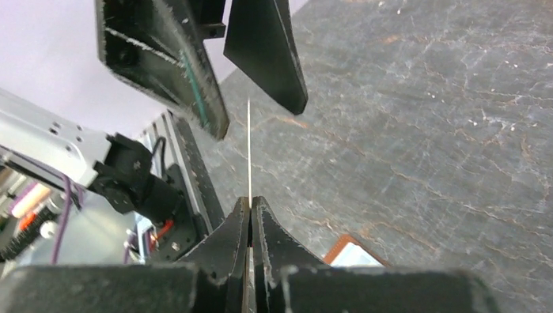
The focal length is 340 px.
The z-distance from the camera to the point at column 399, row 20 is 19.7 inches.
Of the point at column 446, row 139 and the point at column 209, row 255, the one farther from the camera is the point at column 446, row 139.
The point at column 501, row 176 lies at roughly 12.0 inches from the camera.
The distance of the point at column 501, row 176 from the point at column 399, row 20 is about 11.3 inches.
